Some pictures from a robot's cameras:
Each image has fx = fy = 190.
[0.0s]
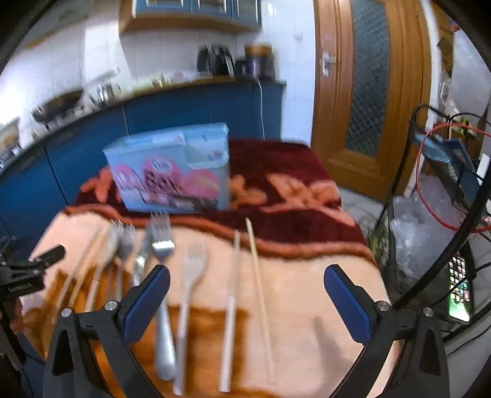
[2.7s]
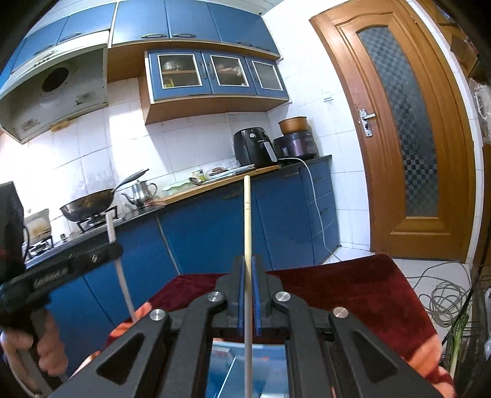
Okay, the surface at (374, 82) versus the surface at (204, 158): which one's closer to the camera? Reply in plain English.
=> Pretty sure it's the surface at (374, 82).
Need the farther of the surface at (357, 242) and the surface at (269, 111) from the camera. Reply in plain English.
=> The surface at (269, 111) is further away.
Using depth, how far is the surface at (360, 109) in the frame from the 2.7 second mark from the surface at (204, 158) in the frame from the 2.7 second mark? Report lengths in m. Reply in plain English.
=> Roughly 1.119 meters.
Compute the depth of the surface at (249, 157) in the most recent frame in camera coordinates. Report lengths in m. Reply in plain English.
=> 1.138 meters, roughly.
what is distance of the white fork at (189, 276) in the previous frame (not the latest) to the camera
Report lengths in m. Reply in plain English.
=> 0.182 meters, roughly.
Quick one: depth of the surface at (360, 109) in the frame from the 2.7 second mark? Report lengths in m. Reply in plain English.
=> Around 0.894 meters.
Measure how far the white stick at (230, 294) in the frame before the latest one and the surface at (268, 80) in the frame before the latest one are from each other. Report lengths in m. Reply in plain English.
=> 1.476 meters or so.
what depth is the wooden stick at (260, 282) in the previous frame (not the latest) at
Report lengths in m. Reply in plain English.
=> Depth: 0.175 meters.
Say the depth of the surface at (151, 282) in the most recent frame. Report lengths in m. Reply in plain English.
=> Roughly 0.642 meters.
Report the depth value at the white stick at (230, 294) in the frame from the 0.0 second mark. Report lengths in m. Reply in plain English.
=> Roughly 0.167 meters from the viewpoint.
